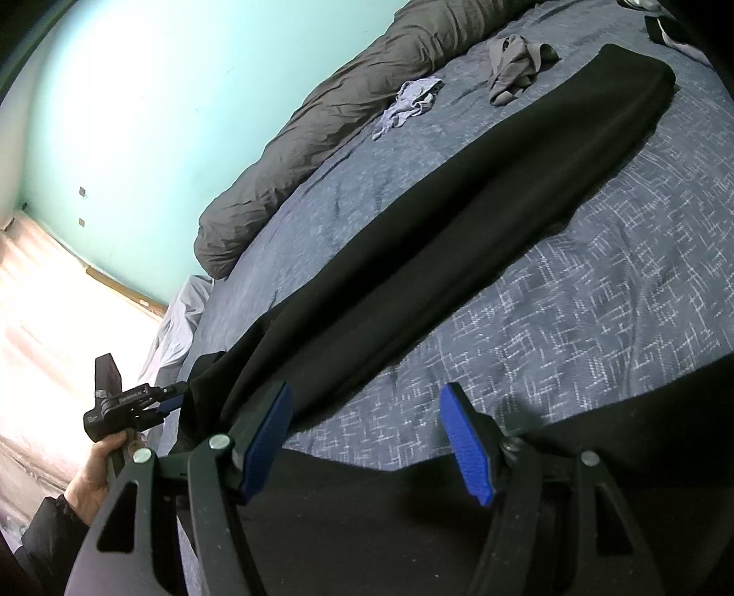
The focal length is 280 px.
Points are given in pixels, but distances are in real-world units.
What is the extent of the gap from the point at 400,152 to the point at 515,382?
1.343 feet

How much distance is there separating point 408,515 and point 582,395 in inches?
4.29

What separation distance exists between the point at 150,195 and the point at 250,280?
42.11 inches

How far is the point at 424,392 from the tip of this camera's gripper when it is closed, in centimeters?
6.4

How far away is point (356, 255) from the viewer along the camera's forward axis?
0.24m

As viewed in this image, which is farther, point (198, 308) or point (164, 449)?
point (198, 308)

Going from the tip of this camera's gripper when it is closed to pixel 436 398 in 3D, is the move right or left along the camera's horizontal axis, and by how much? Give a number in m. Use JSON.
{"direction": "right", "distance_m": 0.044}

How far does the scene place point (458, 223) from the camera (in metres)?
0.20

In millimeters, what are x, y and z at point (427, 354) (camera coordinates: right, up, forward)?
(42, -27, 191)

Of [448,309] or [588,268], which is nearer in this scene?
[588,268]

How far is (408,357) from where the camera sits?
0.20m

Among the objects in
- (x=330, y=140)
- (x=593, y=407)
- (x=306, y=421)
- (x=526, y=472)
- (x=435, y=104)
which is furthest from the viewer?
(x=330, y=140)

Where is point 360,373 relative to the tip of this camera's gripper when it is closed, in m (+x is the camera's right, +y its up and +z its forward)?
(-0.006, -0.009, 0.091)

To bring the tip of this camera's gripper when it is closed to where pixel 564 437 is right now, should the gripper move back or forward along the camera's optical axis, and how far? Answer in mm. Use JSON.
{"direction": "back", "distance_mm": 33}

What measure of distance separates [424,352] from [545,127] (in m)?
0.21

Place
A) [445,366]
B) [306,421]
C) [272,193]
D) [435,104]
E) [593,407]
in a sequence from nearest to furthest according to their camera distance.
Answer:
[593,407], [445,366], [306,421], [435,104], [272,193]

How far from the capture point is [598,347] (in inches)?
4.25

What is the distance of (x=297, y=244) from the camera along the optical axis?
1.769 ft

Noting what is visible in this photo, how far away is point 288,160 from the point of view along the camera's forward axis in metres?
0.77

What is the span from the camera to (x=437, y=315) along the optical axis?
7.59 inches

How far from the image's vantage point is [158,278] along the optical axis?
5.101 feet

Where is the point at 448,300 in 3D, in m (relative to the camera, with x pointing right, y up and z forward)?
(0.056, 0.011, 0.187)

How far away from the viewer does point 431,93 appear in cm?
44.9

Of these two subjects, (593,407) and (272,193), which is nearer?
(593,407)

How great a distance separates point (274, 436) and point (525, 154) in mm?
249

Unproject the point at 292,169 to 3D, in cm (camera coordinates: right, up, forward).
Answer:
(-22.9, 45.7, 77.7)

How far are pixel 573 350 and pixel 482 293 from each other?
0.242ft
